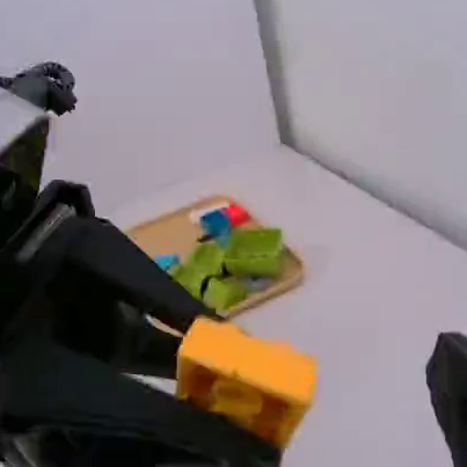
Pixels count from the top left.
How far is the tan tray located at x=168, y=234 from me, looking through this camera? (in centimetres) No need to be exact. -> 70 centimetres
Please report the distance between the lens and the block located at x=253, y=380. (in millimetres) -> 104 millimetres
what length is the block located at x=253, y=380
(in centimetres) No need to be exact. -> 3 centimetres
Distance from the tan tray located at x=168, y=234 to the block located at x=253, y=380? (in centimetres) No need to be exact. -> 61 centimetres
